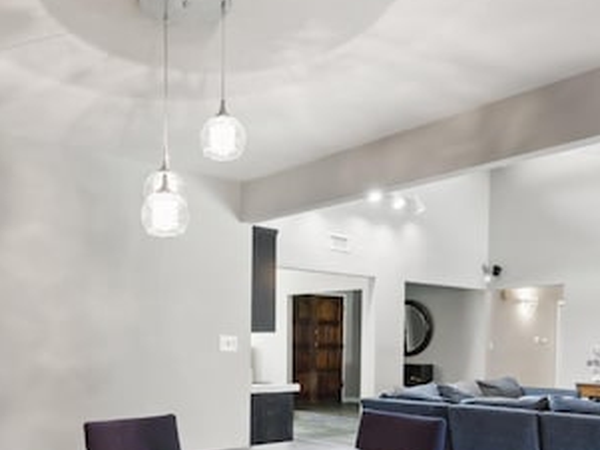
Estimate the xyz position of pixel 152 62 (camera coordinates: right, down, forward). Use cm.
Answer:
(-62, -67, 259)

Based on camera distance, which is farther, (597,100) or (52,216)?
(52,216)

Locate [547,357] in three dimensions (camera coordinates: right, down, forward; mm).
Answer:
(3876, 2174, 10408)

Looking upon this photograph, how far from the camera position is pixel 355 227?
8072 millimetres

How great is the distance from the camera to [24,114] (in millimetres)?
3127

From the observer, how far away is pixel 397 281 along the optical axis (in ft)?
28.3

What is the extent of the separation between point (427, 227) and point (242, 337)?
514cm

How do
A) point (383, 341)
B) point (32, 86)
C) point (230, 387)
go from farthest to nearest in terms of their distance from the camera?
point (383, 341) → point (230, 387) → point (32, 86)

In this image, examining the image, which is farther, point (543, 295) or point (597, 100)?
point (543, 295)

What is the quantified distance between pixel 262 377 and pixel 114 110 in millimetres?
7039

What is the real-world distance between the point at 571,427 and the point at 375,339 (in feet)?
12.1

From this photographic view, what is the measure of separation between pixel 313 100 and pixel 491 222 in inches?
301

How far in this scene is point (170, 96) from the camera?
297cm

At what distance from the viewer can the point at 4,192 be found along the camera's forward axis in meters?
3.35

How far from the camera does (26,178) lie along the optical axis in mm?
3457

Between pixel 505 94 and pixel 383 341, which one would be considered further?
pixel 383 341

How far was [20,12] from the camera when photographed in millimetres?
2138

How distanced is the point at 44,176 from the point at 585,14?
276 centimetres

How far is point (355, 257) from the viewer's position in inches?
317

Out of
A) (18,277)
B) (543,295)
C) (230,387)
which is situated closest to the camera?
(18,277)

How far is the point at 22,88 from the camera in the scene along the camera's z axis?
110 inches

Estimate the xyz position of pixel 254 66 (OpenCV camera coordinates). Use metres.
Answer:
(-0.21, -0.66, 2.69)

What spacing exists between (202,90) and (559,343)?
25.3ft
